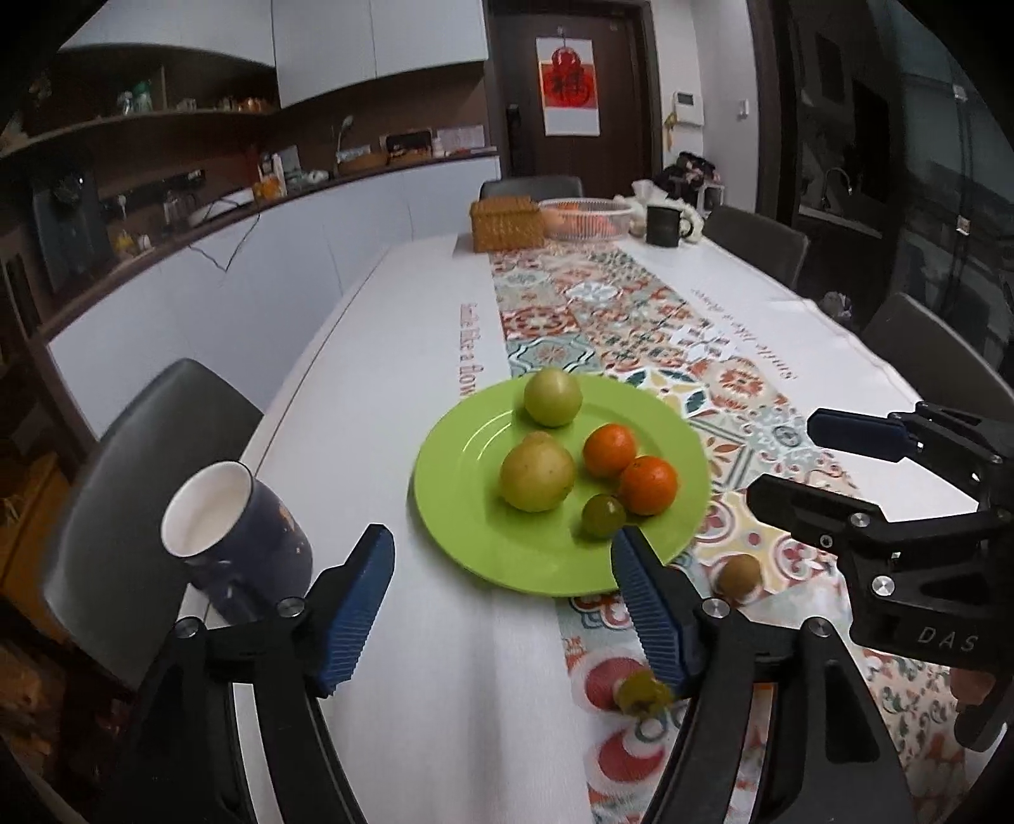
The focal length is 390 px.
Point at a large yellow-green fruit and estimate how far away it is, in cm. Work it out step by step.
Position in the image: (537, 470)
Edges: (511, 505), (561, 447)
Apparent size = √((561 - 511)² + (505 - 447)²) = 77 px
Actual size ≈ 4.9 cm
Distance from the camera = focal length · actual size / apparent size = 390 · 4.9 / 77 = 24.8 cm
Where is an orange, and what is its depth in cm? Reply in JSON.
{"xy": [649, 485], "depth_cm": 23.3}
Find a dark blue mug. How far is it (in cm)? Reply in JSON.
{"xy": [244, 550], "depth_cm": 17.9}
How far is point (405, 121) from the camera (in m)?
1.531
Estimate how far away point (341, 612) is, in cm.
7.8
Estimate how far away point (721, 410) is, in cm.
33.8
